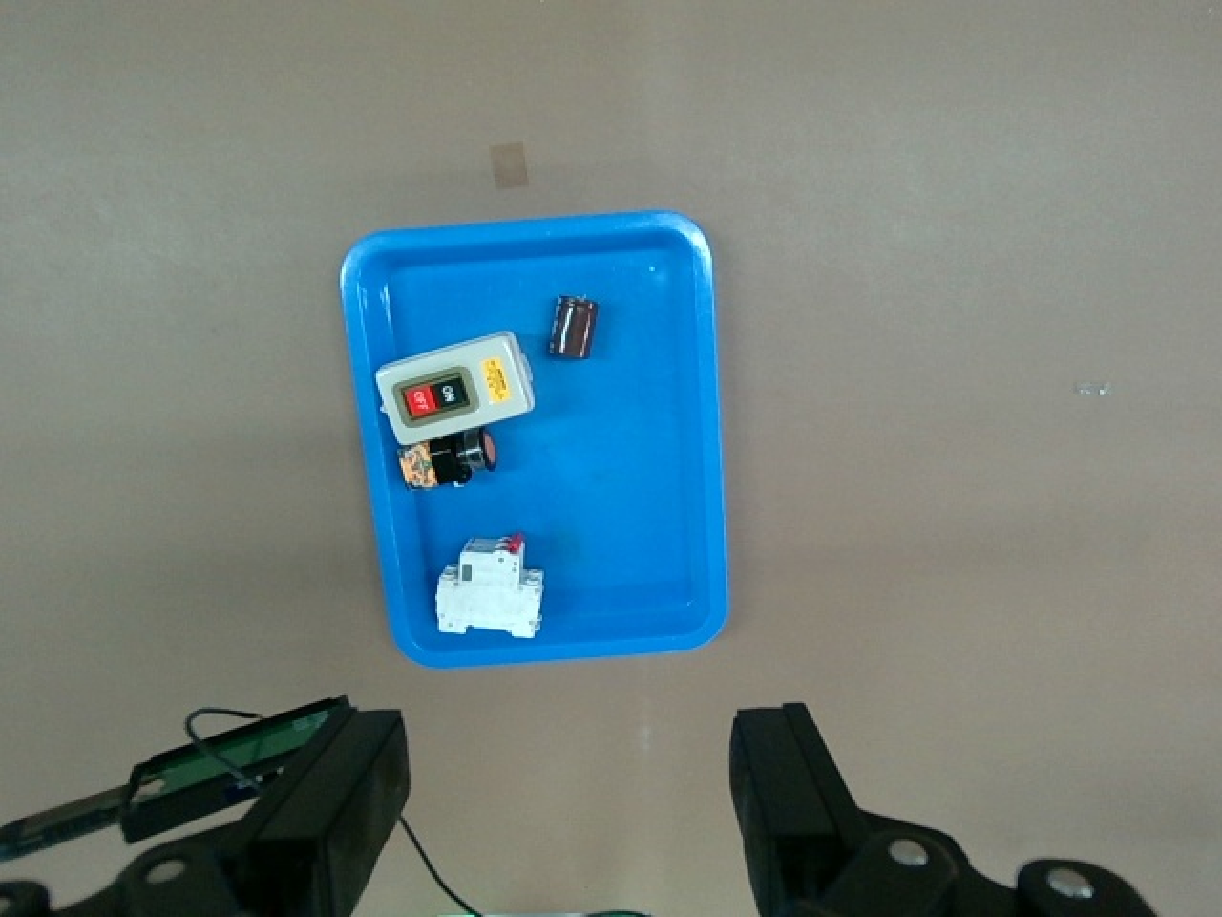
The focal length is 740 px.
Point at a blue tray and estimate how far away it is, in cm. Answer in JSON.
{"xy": [608, 472], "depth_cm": 58.2}
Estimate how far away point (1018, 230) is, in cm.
54.9
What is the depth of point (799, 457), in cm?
58.3
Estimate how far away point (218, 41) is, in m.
0.51
